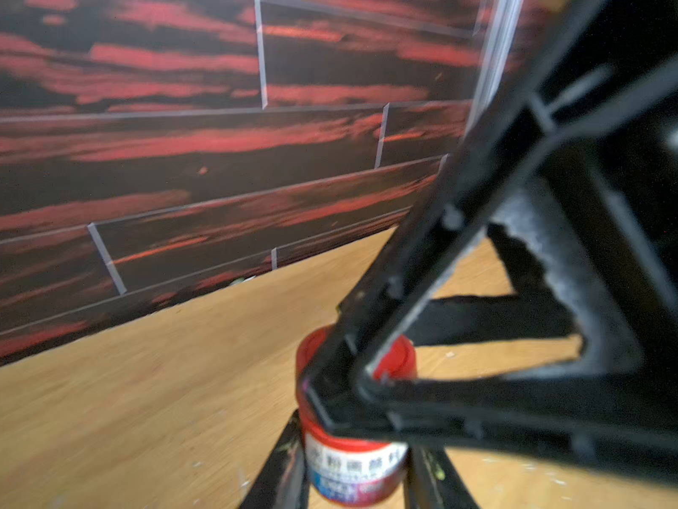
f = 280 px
> Would you say the spot at column 482, row 22 lies more than 0.91 m from where the camera is? True or false?
False
> Please tell me the depth of the red paint jar @ column 348, row 455 as seen from the camera.
Roughly 0.067 m
> Which of these is closer to the viewer: the spot at column 40, row 227 or the spot at column 308, row 182?
The spot at column 40, row 227
> Please give distance of the red paint jar @ column 348, row 455 from the spot at column 259, row 172.
Roughly 0.414 m
> What's the straight distance from the spot at column 20, row 418 over to the spot at column 408, row 34?
Roughly 0.683 m
